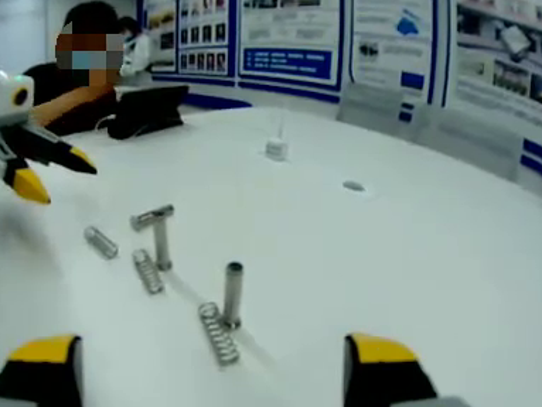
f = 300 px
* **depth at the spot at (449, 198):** 0.506 meters
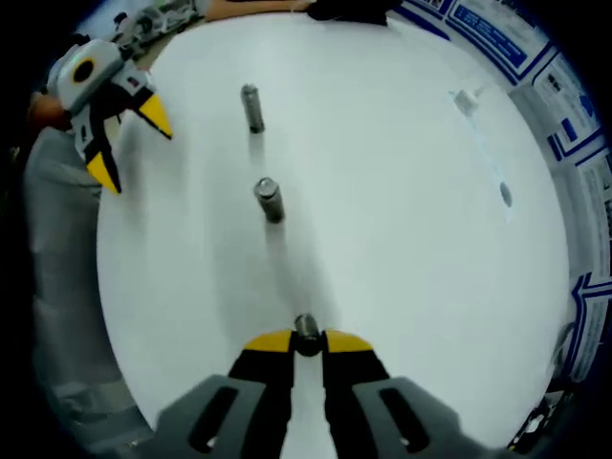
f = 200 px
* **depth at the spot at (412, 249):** 0.169 meters
